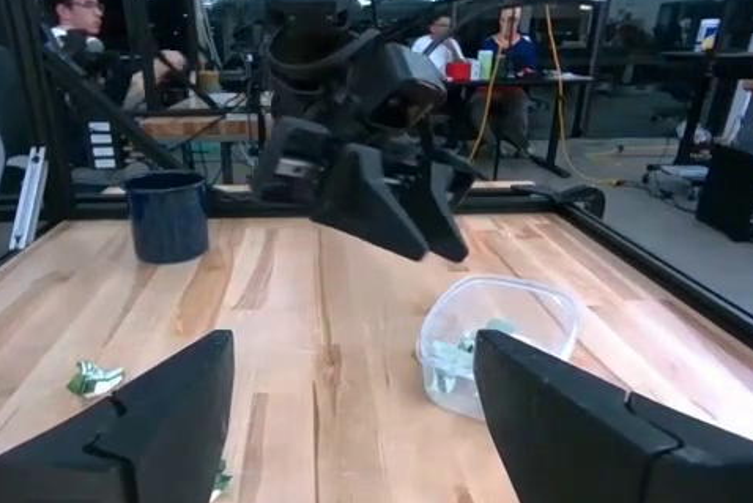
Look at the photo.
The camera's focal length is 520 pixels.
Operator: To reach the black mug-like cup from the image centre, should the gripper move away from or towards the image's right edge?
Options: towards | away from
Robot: away from
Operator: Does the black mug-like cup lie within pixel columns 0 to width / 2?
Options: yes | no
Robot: yes
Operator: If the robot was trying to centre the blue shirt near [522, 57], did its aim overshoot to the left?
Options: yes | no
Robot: yes
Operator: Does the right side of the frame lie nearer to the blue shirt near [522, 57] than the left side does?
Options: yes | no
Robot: yes
